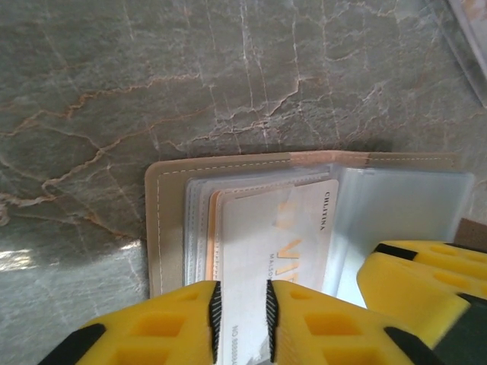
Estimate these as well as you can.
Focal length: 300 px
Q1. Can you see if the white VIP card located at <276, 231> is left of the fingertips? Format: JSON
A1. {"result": false}

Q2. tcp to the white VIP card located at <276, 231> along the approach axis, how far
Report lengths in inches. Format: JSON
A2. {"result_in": 1.2}

